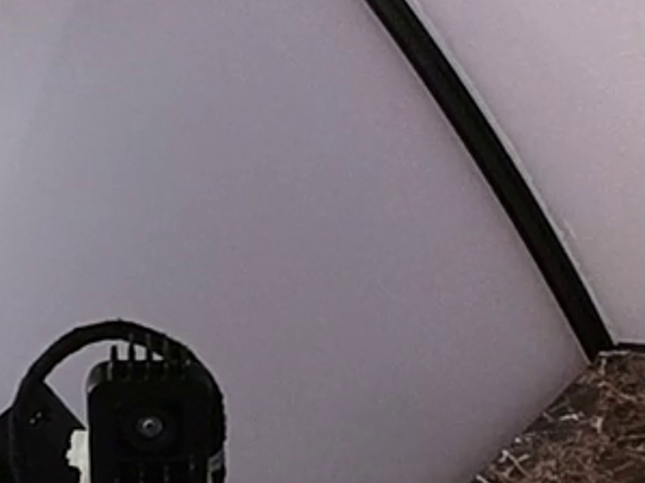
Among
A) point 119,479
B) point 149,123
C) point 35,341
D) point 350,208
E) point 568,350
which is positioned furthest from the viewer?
point 568,350

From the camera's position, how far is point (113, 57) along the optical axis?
747mm

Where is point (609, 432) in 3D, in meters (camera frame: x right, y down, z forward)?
(0.305, 0.192, 0.721)

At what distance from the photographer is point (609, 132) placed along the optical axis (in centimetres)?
71.8

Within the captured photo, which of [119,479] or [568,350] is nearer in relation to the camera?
[119,479]

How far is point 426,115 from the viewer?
876 millimetres

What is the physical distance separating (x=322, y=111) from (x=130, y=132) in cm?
21.8

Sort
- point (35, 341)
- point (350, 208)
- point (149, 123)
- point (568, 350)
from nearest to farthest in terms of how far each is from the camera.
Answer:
point (35, 341), point (149, 123), point (350, 208), point (568, 350)

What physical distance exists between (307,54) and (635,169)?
380 mm

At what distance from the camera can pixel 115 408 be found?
0.20m

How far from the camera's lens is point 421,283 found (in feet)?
2.79

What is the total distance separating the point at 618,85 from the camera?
0.67m

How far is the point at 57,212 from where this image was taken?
71.2 cm

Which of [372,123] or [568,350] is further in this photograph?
[568,350]

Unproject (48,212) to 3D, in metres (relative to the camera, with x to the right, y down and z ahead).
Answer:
(-0.275, -0.030, 0.709)

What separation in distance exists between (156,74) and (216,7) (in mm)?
108

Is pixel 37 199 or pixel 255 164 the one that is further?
pixel 255 164

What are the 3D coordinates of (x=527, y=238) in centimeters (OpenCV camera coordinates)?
(25.6, -0.5, 90.3)

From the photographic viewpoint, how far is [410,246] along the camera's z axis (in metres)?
0.85

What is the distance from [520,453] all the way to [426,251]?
254 mm

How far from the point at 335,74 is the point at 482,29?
0.578 feet

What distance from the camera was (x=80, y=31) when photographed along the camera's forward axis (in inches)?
28.99
